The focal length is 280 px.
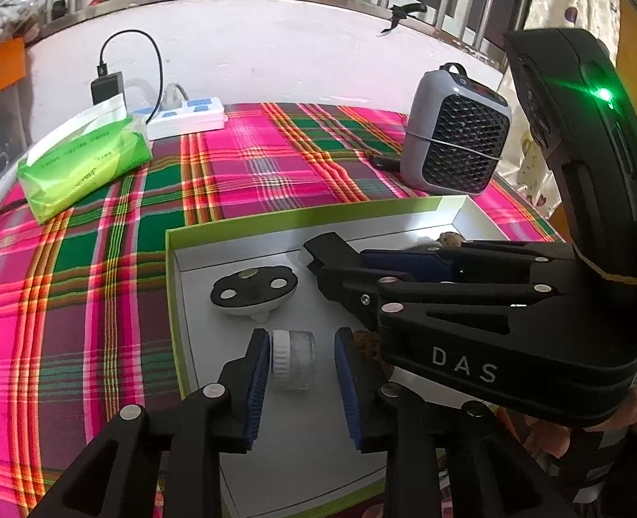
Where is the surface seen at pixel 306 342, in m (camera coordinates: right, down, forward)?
(-0.005, 0.036, 0.116)

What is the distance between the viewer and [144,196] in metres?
0.201

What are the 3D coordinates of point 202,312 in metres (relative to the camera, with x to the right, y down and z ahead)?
(-0.063, 0.029, 0.142)

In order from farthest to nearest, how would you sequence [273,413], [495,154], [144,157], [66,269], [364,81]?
[364,81]
[495,154]
[144,157]
[66,269]
[273,413]

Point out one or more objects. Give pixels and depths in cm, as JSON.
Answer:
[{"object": "green tissue pack", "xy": [83, 170], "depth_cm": 17.6}, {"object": "white cap", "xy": [293, 359], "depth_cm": 11.0}, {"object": "plaid cloth", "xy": [74, 297], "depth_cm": 12.7}, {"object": "grey heater", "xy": [456, 133], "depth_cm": 22.6}, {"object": "green-edged white tray", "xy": [256, 479], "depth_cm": 9.1}, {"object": "white power strip", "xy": [188, 120], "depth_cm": 28.4}]

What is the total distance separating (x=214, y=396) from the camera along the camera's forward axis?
0.233 ft

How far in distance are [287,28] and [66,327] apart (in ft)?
1.626

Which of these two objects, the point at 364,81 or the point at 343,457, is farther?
the point at 364,81

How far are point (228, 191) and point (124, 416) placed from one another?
0.191 m

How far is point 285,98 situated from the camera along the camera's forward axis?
444 millimetres

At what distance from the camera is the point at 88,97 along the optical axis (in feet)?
0.956

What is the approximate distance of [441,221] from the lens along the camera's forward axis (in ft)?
0.764

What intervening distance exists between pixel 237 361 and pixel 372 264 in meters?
0.094

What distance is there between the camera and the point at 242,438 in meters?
0.061

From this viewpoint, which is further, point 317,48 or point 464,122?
point 317,48

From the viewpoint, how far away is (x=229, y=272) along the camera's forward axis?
0.163 meters

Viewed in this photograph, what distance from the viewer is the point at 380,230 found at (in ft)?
0.678

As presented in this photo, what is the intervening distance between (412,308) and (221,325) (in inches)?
3.96
